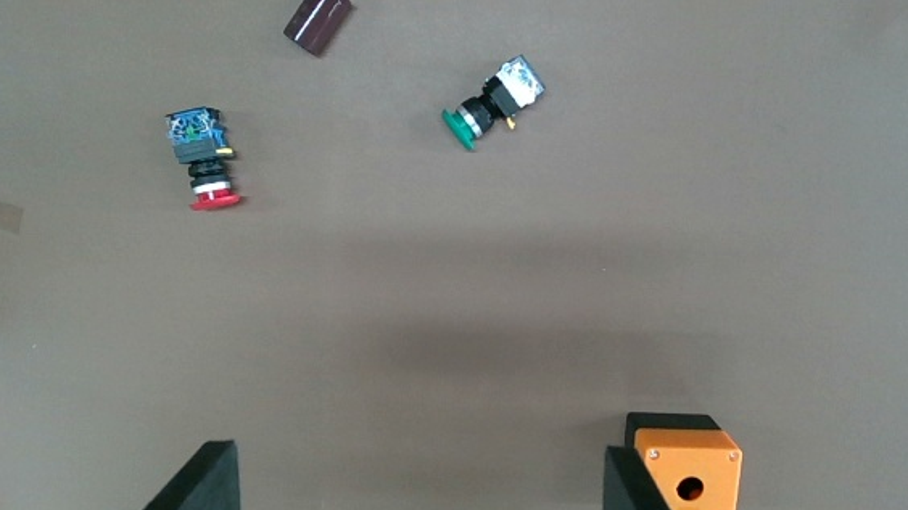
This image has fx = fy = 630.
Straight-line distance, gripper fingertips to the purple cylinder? About 401mm.
